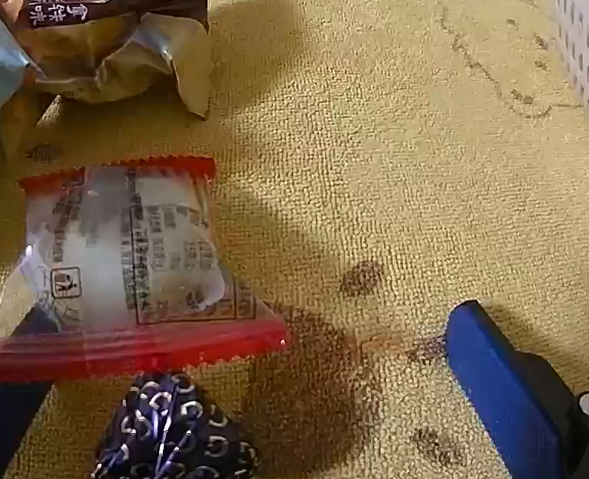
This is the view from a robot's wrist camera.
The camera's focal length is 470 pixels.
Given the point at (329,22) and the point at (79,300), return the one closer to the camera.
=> The point at (79,300)
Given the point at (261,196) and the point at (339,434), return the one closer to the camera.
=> The point at (339,434)
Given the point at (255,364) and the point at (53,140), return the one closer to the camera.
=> The point at (255,364)
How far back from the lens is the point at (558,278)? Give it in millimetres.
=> 128 mm
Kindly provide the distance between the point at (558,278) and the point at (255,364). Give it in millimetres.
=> 93 mm
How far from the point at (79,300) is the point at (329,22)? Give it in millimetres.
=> 154 mm
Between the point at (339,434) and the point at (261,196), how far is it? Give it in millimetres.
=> 70 mm
